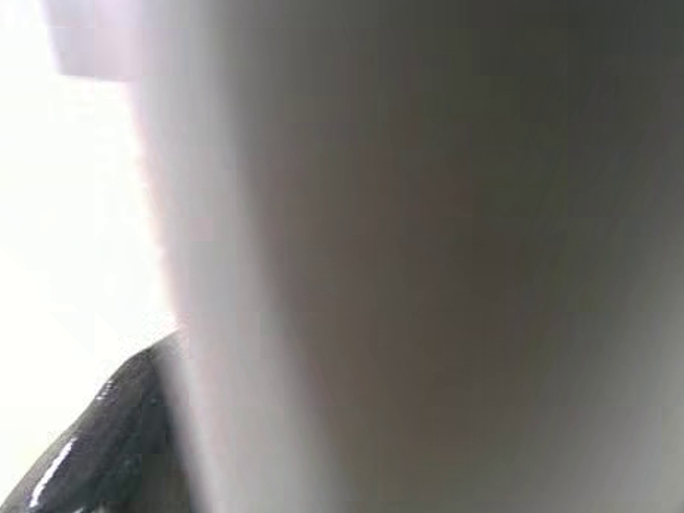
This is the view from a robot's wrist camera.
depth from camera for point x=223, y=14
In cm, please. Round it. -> 8 cm
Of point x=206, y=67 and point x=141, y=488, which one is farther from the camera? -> point x=206, y=67
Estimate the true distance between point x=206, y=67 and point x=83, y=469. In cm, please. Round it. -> 6 cm
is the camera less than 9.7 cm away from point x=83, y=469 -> yes
